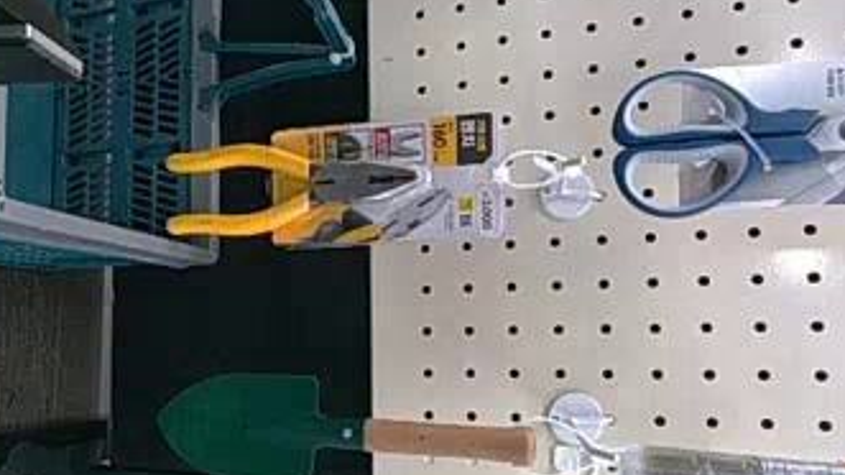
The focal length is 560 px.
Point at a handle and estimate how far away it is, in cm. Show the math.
Position in the image: (491, 445)
Endpoints: (365, 438), (533, 447)
Apparent span = √((533 − 365)² + (447 − 438)²) = 168 px
Real span ≈ 8.8 cm
Depth = focal length × real span / apparent span = 560 × 8.8 / 168 = 29.3 cm
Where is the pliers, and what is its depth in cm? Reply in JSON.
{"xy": [343, 182], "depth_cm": 32.3}
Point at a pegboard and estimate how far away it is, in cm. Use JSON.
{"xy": [705, 317], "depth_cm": 34.8}
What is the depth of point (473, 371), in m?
0.40
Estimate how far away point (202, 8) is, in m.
0.43
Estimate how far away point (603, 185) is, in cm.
37.2
